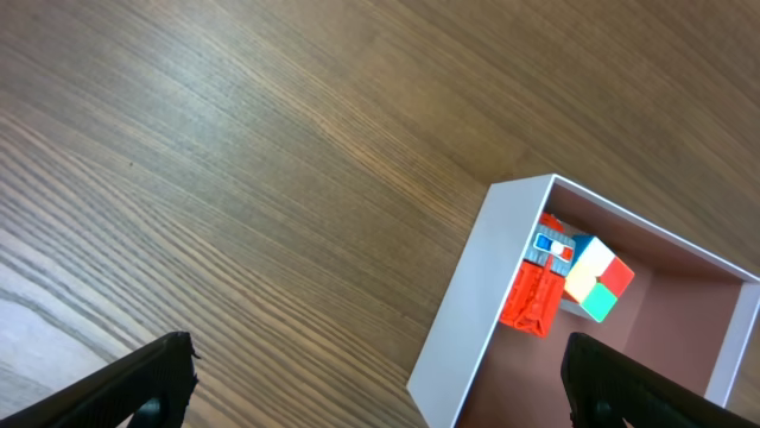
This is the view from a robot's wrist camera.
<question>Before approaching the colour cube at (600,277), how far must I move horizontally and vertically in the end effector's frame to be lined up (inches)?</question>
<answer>right: 6.9, down: 4.1</answer>
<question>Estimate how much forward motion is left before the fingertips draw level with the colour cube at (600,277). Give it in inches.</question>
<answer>7.1</answer>
